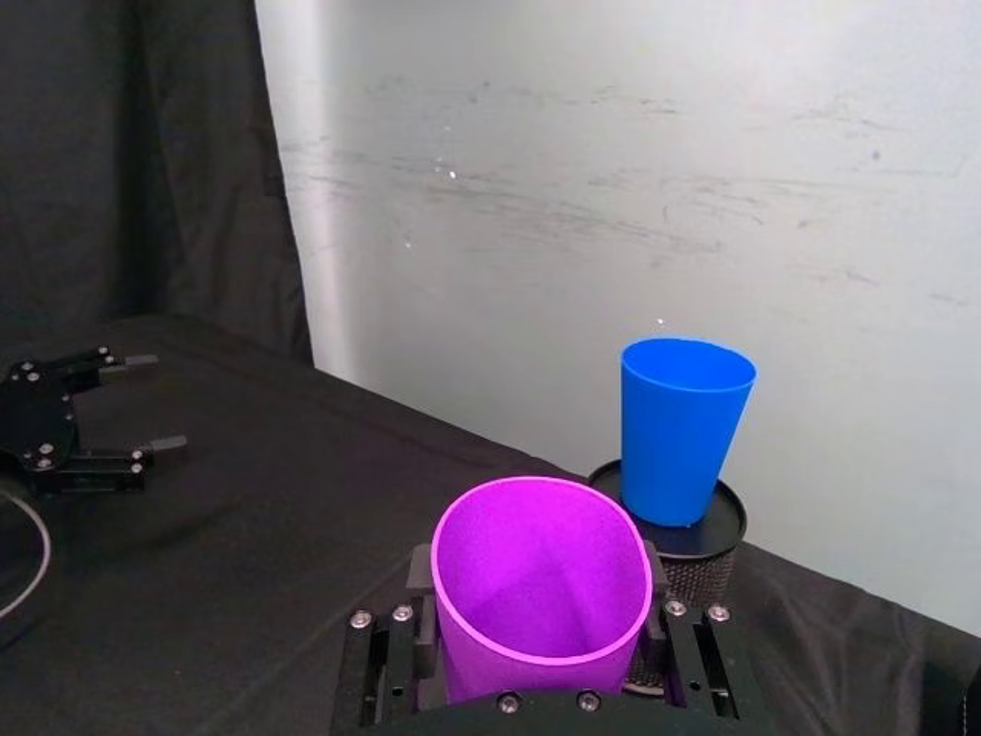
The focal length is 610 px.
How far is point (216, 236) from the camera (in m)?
0.887
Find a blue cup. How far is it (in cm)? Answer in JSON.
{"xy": [699, 394], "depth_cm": 26.2}
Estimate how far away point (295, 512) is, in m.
0.453
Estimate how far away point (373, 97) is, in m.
0.874
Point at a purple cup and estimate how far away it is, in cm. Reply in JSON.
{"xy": [543, 581], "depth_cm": 17.2}
